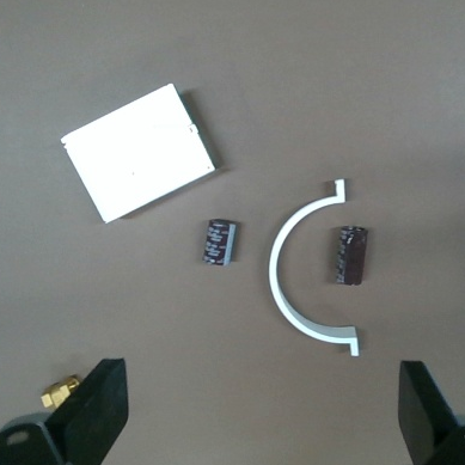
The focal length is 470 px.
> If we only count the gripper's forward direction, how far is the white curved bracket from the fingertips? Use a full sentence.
The gripper's remaining advance to be level with the white curved bracket is 35.0 cm.
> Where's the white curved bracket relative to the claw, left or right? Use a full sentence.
In the photo, the white curved bracket is found to the right of the gripper.
